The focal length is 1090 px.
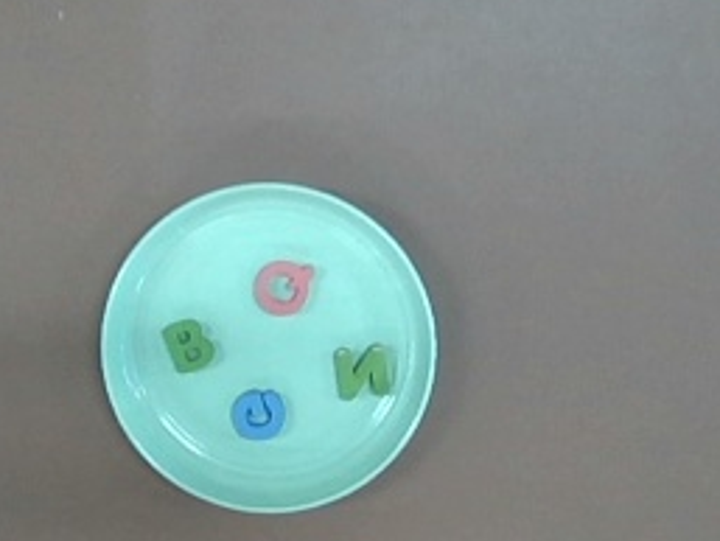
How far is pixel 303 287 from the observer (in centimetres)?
65.4

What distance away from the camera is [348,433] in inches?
26.10

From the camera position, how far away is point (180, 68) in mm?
644

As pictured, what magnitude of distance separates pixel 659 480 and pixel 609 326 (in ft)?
0.34

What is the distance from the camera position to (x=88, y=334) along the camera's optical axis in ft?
2.16

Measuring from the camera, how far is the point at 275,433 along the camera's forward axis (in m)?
0.66

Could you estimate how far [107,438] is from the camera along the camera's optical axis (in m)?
0.67

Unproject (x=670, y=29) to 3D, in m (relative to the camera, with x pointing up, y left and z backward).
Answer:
(0.137, -0.178, -0.648)

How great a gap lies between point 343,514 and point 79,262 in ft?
0.74

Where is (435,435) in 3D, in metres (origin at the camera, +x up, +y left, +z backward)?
(-0.103, -0.046, -0.672)

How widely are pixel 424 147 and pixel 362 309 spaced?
4.04 inches

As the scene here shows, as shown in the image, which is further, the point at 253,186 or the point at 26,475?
the point at 26,475

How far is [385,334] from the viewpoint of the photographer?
658 millimetres

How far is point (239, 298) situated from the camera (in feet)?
2.15

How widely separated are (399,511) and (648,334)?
0.19 m

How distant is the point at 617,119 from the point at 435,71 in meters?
0.11

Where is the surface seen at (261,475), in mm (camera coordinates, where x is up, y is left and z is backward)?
(-127, 61, -662)

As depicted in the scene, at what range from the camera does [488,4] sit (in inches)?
25.37

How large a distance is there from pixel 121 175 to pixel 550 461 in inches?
12.42

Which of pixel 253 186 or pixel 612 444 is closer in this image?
pixel 253 186
